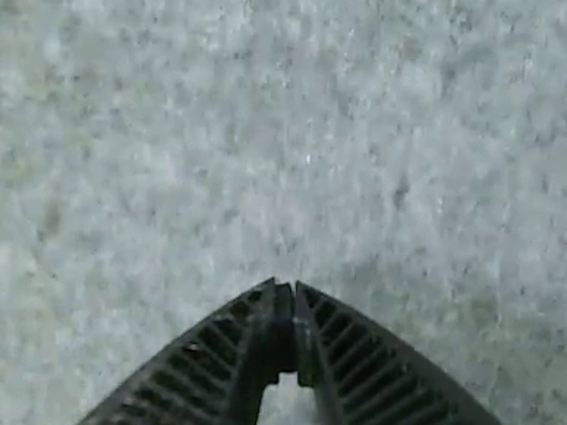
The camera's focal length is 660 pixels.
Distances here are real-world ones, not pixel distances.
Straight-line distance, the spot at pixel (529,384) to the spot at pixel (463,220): 4 centimetres.
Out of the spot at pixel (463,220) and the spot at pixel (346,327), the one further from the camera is the spot at pixel (463,220).
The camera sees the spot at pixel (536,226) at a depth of 14 centimetres.
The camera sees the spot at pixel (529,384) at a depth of 14 centimetres.
